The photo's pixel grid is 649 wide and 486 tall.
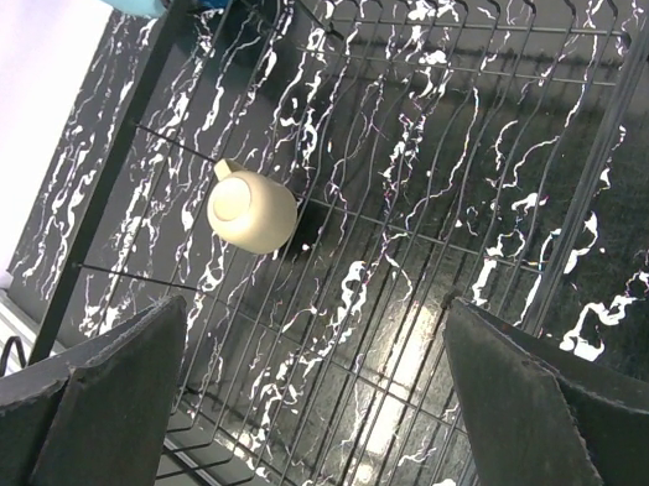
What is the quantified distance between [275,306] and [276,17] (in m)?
0.308

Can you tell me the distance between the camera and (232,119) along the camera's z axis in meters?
0.520

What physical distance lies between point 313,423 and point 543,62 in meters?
0.334

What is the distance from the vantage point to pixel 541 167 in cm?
34.9

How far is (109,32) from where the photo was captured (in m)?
0.687

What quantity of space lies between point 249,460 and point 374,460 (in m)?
0.119

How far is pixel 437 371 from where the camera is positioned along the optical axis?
35.5cm

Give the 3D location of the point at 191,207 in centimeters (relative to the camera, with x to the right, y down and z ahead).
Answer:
(-14.4, -3.9, 52.3)

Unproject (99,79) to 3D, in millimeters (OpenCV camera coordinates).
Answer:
(-316, -230, 673)

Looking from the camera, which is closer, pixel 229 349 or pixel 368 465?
pixel 368 465

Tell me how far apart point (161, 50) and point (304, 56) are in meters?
0.167

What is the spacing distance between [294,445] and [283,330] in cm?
9.6

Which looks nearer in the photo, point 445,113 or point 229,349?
point 445,113

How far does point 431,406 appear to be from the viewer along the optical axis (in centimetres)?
35.2

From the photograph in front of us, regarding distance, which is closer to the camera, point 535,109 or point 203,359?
point 535,109

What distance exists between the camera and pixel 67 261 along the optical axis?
35.4cm

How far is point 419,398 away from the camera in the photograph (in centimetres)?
35.8

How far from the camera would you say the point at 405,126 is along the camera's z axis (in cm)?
41.2

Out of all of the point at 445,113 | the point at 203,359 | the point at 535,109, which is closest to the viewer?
the point at 535,109

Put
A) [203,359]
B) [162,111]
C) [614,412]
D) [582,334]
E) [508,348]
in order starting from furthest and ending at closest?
[162,111]
[203,359]
[582,334]
[508,348]
[614,412]

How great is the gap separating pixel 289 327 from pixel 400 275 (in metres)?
0.112

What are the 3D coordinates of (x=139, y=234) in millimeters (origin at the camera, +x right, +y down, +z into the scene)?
(-215, -10, 558)

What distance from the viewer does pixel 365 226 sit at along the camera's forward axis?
41.1cm
